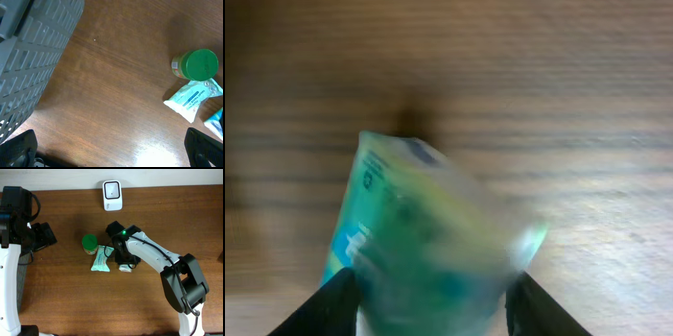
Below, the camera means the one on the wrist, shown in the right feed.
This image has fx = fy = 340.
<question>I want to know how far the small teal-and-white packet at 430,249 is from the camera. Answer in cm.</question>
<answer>Around 8.4 centimetres.</answer>
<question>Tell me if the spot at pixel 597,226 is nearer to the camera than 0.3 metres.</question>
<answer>Yes.</answer>
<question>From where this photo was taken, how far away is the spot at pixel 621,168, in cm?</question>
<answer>Its depth is about 12.3 centimetres.</answer>
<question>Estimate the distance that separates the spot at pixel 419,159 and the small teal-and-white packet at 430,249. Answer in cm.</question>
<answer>Best guess: 2.6 centimetres.</answer>
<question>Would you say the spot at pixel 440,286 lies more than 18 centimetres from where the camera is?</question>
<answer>No.</answer>
